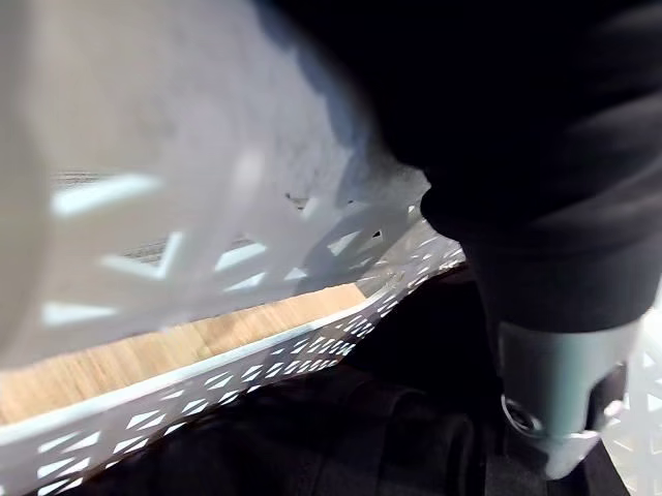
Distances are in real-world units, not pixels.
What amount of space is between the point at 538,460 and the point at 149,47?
135 mm

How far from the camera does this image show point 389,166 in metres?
0.075

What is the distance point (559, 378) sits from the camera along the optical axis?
0.075 m

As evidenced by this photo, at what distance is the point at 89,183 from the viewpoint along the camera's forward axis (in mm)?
43

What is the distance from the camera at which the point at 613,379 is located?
0.071m

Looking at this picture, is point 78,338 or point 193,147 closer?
point 193,147

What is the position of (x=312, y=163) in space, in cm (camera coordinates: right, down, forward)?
(-0.5, -1.9, 6.1)

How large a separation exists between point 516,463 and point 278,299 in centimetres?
10.8

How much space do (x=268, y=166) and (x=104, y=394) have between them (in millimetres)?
90

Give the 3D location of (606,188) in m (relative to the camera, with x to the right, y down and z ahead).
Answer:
(0.042, -0.011, 0.049)

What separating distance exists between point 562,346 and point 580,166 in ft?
0.139

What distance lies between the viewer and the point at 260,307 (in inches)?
4.62

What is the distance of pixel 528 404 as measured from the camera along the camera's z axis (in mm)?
86

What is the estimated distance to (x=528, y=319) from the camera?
71mm

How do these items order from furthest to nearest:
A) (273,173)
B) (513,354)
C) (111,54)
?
(513,354)
(273,173)
(111,54)

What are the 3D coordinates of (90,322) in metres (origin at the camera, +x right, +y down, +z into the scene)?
(-0.052, 0.013, 0.066)

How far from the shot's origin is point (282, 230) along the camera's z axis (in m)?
0.073

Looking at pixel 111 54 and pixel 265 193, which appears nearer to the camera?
pixel 111 54

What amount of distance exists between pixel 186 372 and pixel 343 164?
3.46 inches

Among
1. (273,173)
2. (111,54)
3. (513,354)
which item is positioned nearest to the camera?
(111,54)

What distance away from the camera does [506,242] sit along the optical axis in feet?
0.202

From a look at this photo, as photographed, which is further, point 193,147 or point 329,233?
point 329,233

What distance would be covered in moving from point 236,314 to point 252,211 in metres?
0.065
